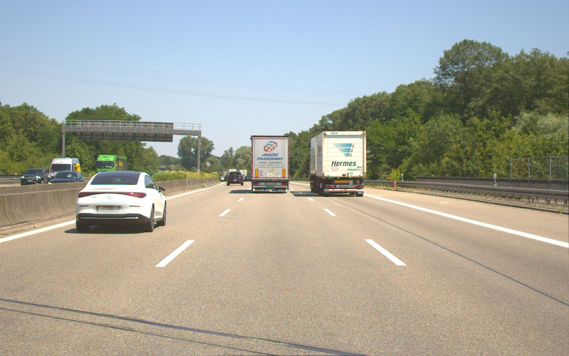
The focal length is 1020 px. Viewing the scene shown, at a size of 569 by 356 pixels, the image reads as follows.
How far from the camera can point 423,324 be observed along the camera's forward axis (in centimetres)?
1046

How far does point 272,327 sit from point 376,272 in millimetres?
5858

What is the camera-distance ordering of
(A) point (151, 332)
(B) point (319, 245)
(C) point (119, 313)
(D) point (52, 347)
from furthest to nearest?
(B) point (319, 245), (C) point (119, 313), (A) point (151, 332), (D) point (52, 347)

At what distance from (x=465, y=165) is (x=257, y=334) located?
6612cm

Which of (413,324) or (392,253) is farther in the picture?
(392,253)

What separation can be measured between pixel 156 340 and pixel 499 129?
6969cm

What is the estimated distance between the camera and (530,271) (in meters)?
16.2

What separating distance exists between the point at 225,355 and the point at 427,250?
1211 cm

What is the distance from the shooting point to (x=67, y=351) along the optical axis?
8970 millimetres

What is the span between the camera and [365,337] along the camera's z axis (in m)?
9.70

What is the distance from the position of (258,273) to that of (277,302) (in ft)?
11.4

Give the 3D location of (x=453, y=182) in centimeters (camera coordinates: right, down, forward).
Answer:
(1150, 54, 6827)

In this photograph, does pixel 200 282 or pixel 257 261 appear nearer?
pixel 200 282

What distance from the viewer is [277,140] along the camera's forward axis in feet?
220

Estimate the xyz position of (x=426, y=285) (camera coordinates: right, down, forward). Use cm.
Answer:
(199, 153, 1406)

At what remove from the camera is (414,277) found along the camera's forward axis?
1516 cm

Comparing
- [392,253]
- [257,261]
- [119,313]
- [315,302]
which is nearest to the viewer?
[119,313]

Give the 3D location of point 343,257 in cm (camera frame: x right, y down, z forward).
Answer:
(112, 153, 1884)

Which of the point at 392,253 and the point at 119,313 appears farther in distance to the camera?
the point at 392,253

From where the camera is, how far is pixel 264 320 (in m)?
10.7

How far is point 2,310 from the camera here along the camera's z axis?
11.4m

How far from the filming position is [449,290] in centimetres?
1352

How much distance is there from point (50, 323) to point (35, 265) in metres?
6.79
